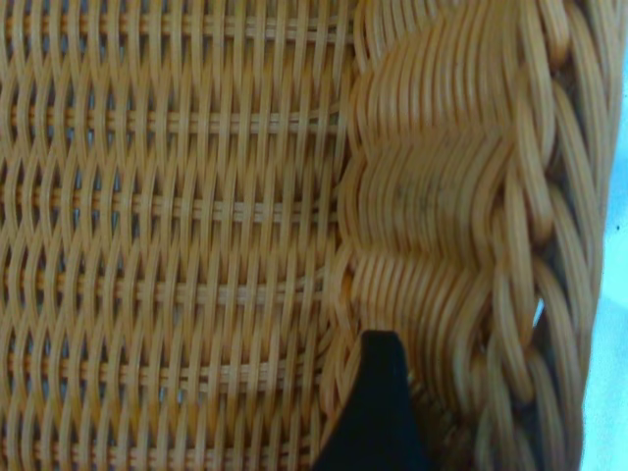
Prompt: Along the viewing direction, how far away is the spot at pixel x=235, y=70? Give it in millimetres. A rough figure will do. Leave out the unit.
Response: 161

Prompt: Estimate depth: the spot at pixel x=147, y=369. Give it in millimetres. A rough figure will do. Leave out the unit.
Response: 169

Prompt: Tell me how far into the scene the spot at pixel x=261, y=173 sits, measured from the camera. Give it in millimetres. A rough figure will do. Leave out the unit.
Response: 164

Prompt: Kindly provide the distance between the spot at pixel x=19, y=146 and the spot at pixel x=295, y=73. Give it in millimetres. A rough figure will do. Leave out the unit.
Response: 81

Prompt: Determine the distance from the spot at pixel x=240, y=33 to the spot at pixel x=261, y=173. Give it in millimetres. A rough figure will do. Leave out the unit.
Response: 37

